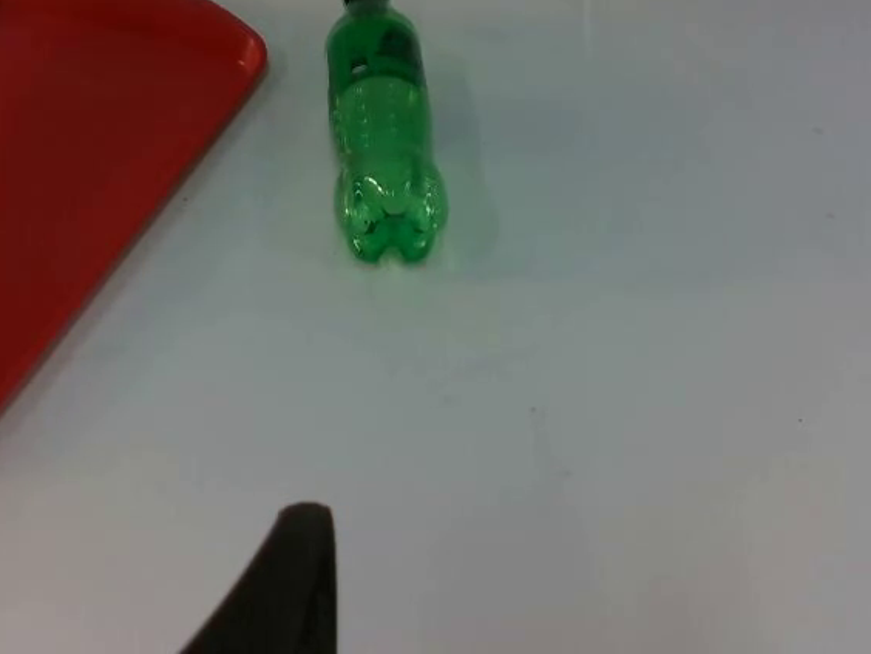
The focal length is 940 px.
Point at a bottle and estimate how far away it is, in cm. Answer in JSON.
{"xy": [393, 206], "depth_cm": 47.8}
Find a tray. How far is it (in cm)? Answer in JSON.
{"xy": [56, 93], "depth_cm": 62.1}
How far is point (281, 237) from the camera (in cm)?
53.0
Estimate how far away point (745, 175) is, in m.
0.547
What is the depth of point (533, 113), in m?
0.591
